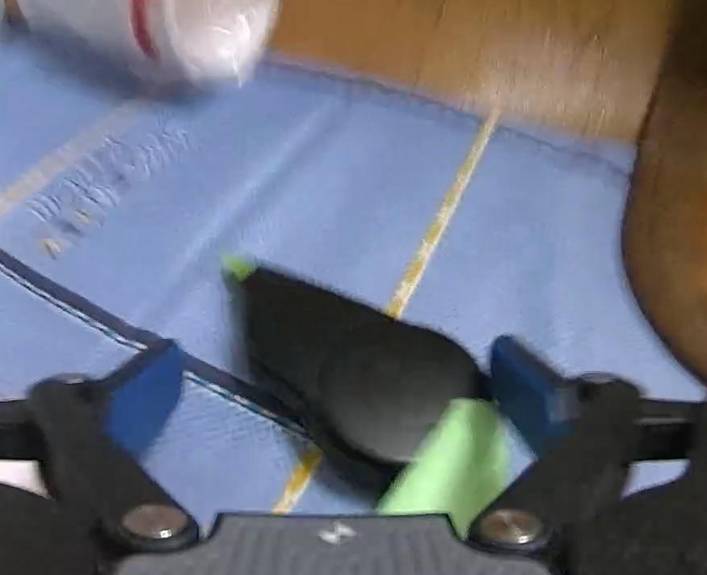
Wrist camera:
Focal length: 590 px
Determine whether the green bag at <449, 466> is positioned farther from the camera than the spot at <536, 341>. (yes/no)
no
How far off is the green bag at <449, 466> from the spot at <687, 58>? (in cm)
24.8 cm
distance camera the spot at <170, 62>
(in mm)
258 mm
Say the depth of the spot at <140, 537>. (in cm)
5.8 cm
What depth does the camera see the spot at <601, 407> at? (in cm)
8.6 cm
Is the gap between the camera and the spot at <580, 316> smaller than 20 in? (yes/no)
yes
